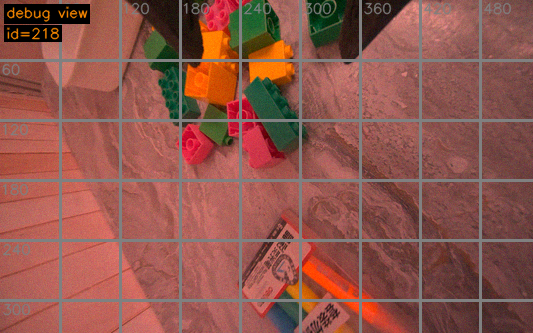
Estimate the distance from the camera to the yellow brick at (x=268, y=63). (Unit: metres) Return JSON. {"answer_m": 0.178}
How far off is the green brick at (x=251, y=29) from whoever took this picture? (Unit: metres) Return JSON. {"answer_m": 0.169}
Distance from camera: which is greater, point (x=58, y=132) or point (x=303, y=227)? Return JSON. {"answer": "point (x=58, y=132)"}
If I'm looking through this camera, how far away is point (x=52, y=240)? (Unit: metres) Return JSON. {"answer_m": 0.323}
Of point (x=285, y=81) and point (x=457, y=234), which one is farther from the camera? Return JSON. {"answer": "point (x=285, y=81)"}
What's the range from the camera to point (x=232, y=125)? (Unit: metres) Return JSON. {"answer_m": 0.192}
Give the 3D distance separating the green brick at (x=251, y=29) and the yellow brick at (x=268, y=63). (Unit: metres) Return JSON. {"answer_m": 0.030}
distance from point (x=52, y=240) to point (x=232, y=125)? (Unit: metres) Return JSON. {"answer_m": 0.399}
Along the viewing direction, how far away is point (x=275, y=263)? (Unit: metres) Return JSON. {"answer_m": 0.171}
